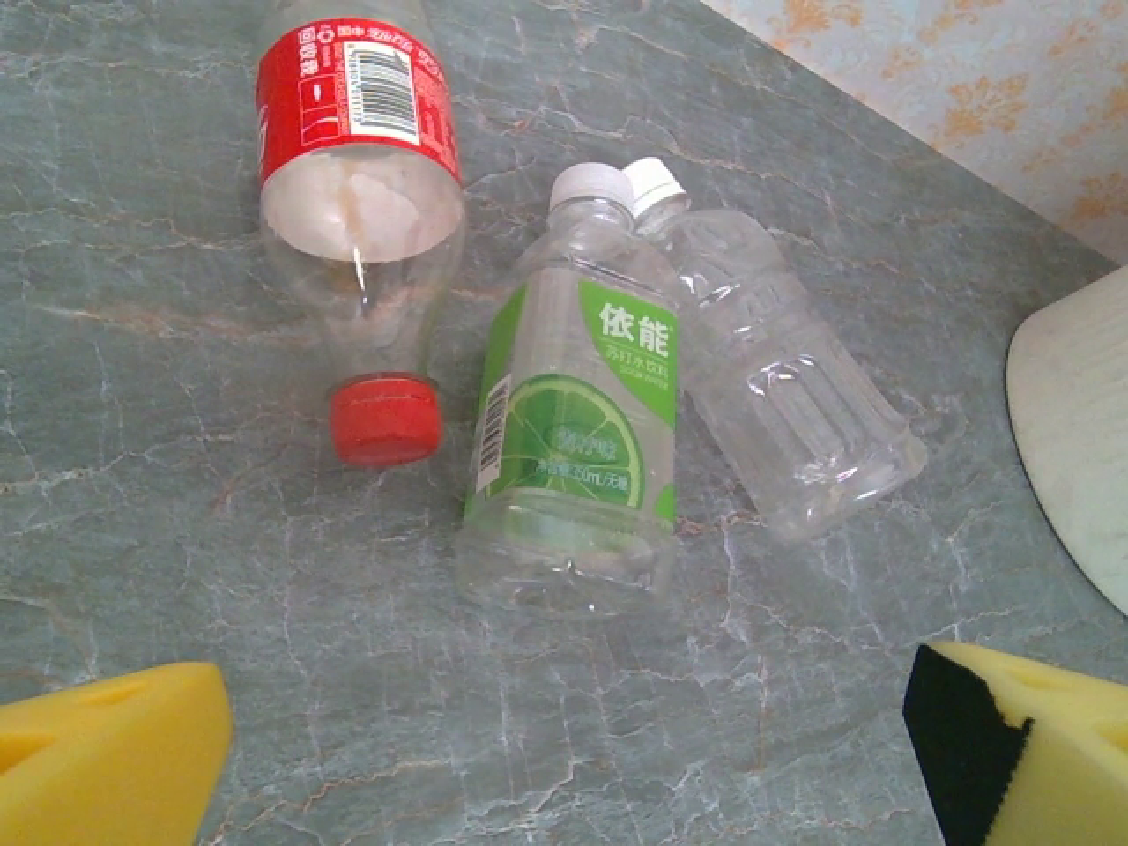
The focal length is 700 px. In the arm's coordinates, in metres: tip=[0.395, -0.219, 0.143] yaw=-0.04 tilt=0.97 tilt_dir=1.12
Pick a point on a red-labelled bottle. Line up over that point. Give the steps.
Red-labelled bottle: at (353, 178)
Going straight down, the gripper lands at: (346, 701)
Offset right in the picture ≈ -0.026 m
Offset up in the picture ≈ 0.133 m
Picture right, in the arm's axes = (cos(yaw), sin(yaw)) = (cos(-0.04), sin(-0.04)) = (0.999, -0.040)
Picture up, in the arm's axes = (-sin(yaw), cos(yaw)) = (0.040, 0.999)
Move = offset right × picture right + offset up × picture up = -0.026 × (0.999, -0.040) + 0.133 × (0.040, 0.999) = (-0.021, 0.134) m
Goal = tip + move = (0.395, -0.219) + (-0.021, 0.134) = (0.374, -0.085) m
Length of the move = √((-0.021)² + 0.134²) = 0.136 m
Lined up before the move (within 0.02 m)? 0.136 ≥ 0.02, so no
